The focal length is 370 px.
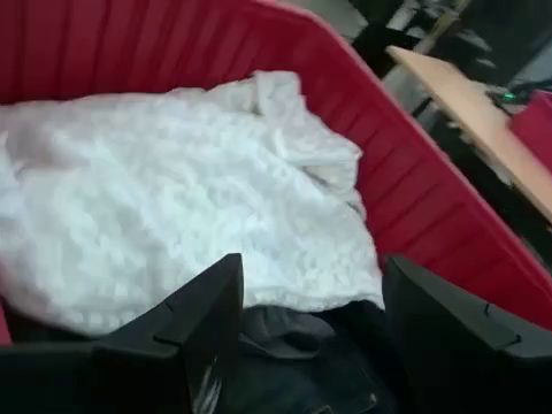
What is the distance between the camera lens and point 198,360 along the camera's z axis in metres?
0.07

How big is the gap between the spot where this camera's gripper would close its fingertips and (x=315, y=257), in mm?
267

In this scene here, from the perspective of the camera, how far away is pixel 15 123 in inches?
11.22

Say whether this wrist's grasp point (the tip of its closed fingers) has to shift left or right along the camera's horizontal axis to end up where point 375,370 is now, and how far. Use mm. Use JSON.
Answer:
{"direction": "right", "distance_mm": 85}

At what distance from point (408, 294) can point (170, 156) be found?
26.6cm

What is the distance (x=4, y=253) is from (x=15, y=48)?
6.91 inches

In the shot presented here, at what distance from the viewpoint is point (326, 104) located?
19.24 inches

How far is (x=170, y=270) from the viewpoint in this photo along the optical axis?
0.874 feet

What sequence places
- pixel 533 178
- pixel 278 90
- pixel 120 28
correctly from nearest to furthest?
pixel 120 28 → pixel 278 90 → pixel 533 178

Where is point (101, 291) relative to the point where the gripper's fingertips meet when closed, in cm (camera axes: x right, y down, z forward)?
(-12.2, 3.5, 12.9)

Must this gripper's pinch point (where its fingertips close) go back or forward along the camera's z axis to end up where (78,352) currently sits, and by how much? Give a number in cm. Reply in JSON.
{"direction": "back", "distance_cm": 7.3}

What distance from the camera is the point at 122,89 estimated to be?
15.16 inches

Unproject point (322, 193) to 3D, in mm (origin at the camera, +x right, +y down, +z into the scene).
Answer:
(51, -14, 409)

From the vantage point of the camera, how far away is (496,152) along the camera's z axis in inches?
61.17

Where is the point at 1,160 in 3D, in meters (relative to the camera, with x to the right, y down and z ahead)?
(-0.187, -0.032, 0.254)

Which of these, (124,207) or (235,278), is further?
(124,207)

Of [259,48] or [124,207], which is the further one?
[259,48]

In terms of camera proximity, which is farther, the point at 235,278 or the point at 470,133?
the point at 470,133

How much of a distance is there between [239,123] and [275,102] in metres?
0.09

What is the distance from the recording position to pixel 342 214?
0.42 meters

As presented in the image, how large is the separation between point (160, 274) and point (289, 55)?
34.3cm

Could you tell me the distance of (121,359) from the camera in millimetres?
42

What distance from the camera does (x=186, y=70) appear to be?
0.42m

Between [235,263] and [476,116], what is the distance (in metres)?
2.00

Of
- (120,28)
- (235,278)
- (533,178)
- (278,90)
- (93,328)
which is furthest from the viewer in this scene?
(533,178)

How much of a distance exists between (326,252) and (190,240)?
15.1 centimetres

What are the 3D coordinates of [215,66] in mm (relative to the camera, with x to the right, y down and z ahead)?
(-70, -164, 435)
